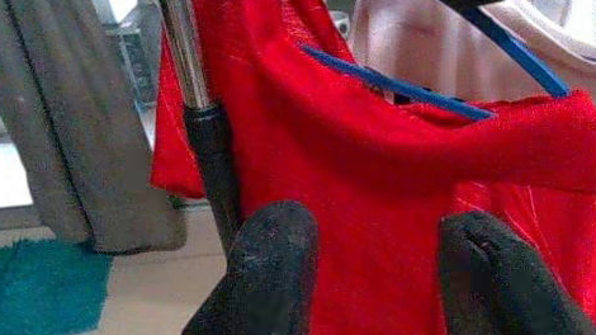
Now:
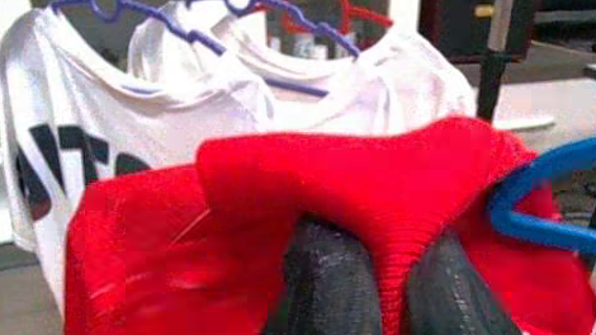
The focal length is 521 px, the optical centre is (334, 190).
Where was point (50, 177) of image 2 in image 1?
hidden
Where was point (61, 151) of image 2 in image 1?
hidden
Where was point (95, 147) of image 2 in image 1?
hidden
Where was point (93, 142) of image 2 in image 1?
hidden
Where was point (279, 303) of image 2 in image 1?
on the gripper
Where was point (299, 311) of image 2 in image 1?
on the gripper
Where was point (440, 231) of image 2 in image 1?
on the gripper
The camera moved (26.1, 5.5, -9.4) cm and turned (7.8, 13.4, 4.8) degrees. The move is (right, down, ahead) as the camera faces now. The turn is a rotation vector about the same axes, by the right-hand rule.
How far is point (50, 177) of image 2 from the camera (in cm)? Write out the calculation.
In image 1: hidden, so can't triangulate
Depth ≈ 54.6 cm
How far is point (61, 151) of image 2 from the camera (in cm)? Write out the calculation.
In image 1: hidden, so can't triangulate
Depth ≈ 52.6 cm
